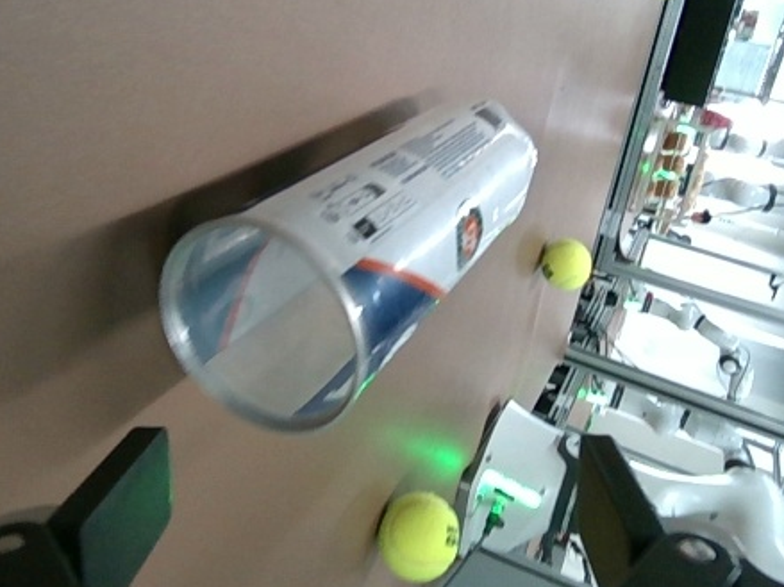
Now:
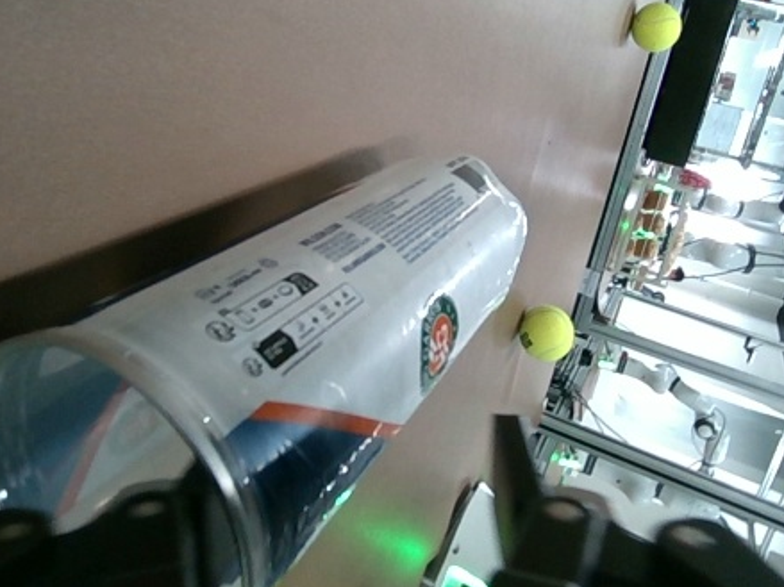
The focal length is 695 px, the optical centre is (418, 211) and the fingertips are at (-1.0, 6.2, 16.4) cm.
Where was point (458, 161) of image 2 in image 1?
[479, 105]
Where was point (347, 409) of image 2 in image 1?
[410, 271]
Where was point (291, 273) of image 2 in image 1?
[367, 184]
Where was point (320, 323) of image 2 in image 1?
[390, 215]
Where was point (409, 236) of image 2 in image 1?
[445, 160]
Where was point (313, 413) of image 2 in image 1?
[390, 269]
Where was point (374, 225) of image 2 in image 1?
[419, 153]
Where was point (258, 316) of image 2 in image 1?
[351, 208]
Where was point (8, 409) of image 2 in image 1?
[192, 274]
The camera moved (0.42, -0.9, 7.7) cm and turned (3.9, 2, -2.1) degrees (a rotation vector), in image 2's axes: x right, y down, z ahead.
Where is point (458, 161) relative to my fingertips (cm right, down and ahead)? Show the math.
In image 1: (479, 105)
Lens distortion: small
With the camera's turn undone = (479, 105) rotated by (-3.9, -2, 2.1) degrees = (457, 155)
Shift in y = 155 - 161 = -6 px, too small to triangulate
Depth by eye: about 27.7 cm
Right of the camera = (x - centre x) * depth / focal length = (458 - 418) * 27.7 / 695 = 1.6 cm
Down from the camera = (y - centre y) * depth / focal length = (161 - 211) * 27.7 / 695 = -2.0 cm
Offset = (right, down, depth) - fingertips = (1.6, -2.0, 27.7) - (-1.0, 6.2, 16.4) = (2.6, -8.2, 11.3) cm
Is that point where the fingertips would close? no
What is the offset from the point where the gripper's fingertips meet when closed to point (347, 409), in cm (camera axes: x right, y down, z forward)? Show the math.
In image 1: (410, 271)
Lens distortion: small
With the camera's turn undone = (410, 271) rotated by (-3.9, -2, 2.1) degrees = (382, 318)
Shift in y = 318 - 409 = -91 px
Pixels from centre = 318 - 211 = 107 px
Depth = (focal length * move down - pixels from centre * move ahead) / shift = (695 * (-0.9) - 107 * 7.7) / (-91) = (-625.5 - 823.9) / (-91) = -1449.4 / (-91) = 15.9 cm
Right of the camera = (x - centre x) * depth / focal length = (347 - 418) * 15.9 / 695 = -1.6 cm
Down from the camera = (y - centre y) * depth / focal length = (409 - 211) * 15.9 / 695 = 4.5 cm
Offset = (right, down, depth) - fingertips = (-1.6, 4.5, 15.9) - (-1.0, 6.2, 16.4) = (-0.6, -1.7, -0.5) cm
Is that point where the fingertips would close? maybe
